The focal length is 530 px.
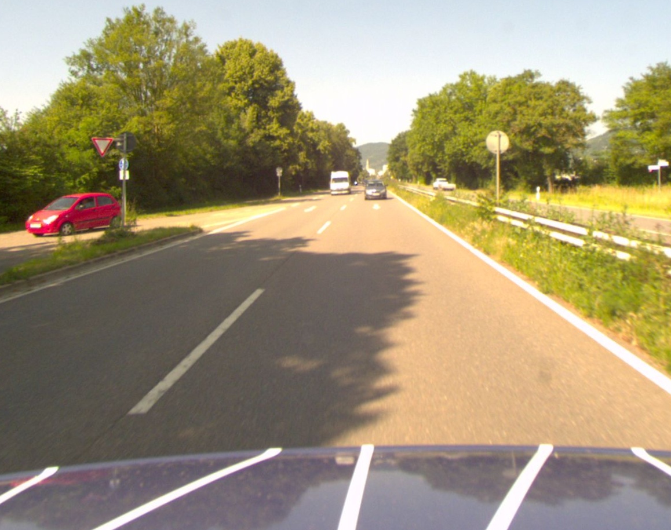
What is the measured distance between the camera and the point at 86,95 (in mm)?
30371

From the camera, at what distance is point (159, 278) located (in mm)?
9994

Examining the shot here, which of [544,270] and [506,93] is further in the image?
[506,93]

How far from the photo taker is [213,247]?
1432 cm

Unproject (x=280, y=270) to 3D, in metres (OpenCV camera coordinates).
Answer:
(-1.00, 0.06, 10.03)

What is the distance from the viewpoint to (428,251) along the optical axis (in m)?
12.0

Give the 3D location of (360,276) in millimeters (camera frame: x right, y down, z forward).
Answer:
(452, 155, 9213)

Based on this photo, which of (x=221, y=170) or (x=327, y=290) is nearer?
(x=327, y=290)

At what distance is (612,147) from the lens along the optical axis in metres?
53.9

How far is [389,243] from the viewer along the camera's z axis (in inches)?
529

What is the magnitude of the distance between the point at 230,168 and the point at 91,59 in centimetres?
1685

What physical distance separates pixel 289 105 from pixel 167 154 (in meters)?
23.2

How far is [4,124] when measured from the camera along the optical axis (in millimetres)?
25893

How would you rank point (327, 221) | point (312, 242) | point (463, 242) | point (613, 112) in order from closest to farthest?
point (463, 242), point (312, 242), point (327, 221), point (613, 112)

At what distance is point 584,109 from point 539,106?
4028 millimetres

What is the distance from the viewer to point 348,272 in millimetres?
9499

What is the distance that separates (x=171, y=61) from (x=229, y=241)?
23.4 metres

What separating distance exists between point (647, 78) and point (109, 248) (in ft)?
155

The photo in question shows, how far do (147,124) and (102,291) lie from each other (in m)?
26.5

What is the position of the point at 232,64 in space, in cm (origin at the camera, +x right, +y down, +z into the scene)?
(-1060, -2078, 5279)

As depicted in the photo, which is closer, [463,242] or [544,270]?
[544,270]

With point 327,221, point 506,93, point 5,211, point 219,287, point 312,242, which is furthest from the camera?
point 506,93

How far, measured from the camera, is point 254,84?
53.7 metres
